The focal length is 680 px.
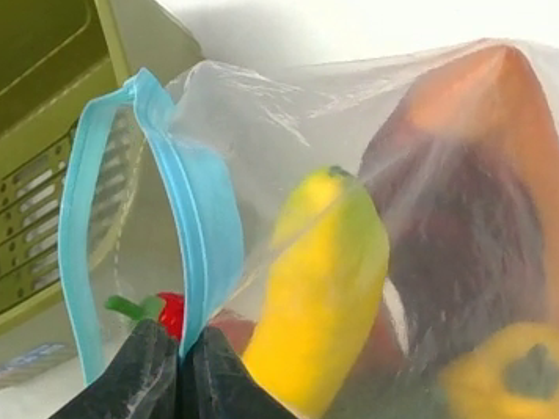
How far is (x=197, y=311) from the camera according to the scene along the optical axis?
0.409 feet

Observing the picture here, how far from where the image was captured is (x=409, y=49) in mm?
482

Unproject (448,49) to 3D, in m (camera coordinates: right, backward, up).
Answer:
(0.107, -0.462, 0.103)

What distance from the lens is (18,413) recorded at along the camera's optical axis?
56.9 centimetres

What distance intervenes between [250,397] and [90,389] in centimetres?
2.4

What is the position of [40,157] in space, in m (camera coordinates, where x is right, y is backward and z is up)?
(-0.223, -0.609, 0.048)

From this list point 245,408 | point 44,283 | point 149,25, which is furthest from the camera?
point 44,283

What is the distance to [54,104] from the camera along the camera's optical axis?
609 mm

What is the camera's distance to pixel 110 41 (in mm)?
375

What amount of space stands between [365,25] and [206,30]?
0.456 ft

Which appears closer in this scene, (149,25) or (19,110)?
(149,25)

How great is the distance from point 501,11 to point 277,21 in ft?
0.54

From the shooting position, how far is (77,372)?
21.52 inches

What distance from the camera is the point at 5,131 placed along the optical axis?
2.054 feet

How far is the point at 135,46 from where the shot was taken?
39.5 cm

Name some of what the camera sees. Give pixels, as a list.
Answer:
- light-blue zipper [82,237]
- yellow pepper [544,393]
- yellow banana [314,298]
